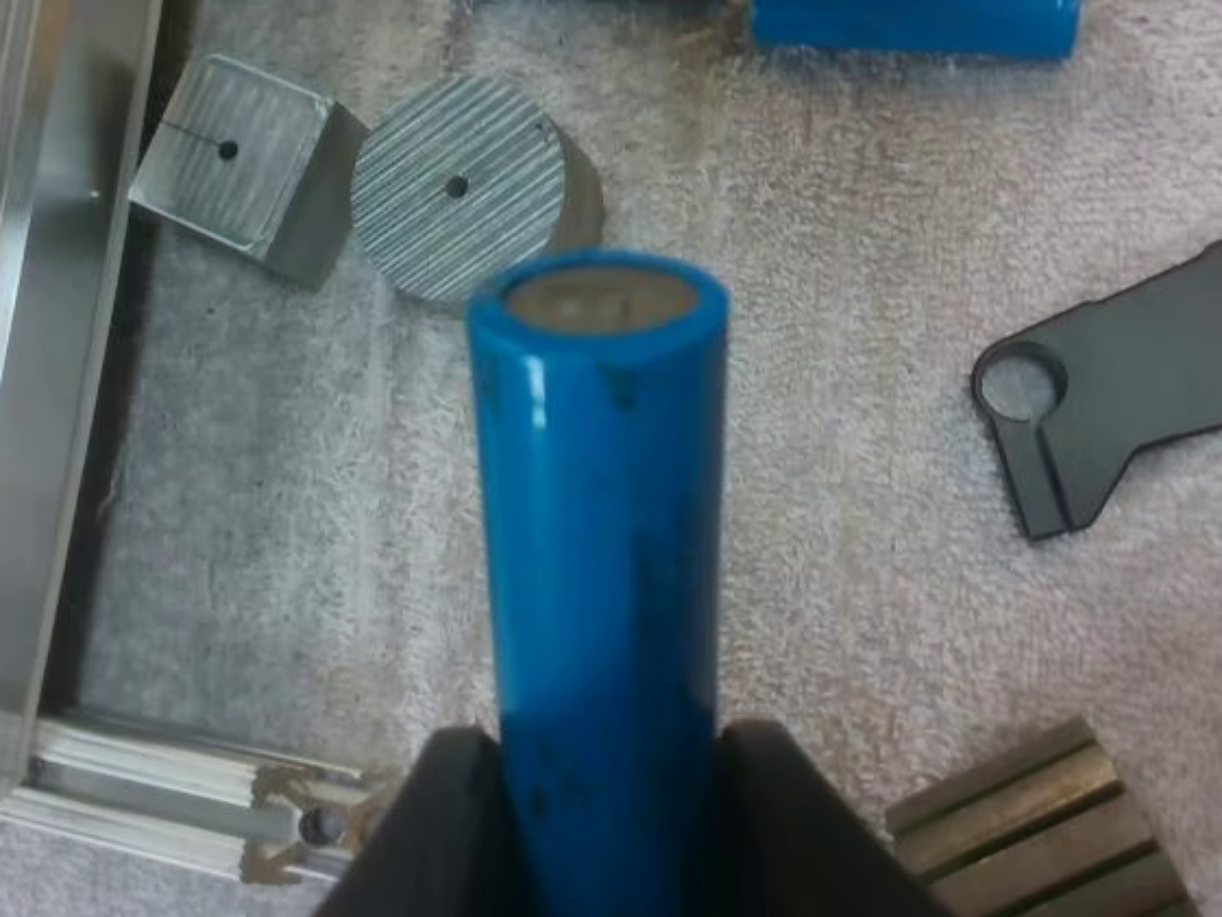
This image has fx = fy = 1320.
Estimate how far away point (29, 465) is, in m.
0.292
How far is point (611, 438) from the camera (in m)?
0.073
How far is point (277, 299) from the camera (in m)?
0.323
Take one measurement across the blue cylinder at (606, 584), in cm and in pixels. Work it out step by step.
Real span ≈ 1.4 cm
Opposite edges: (491, 584), (715, 584)
Span in the image = 715 - 491 = 224 px
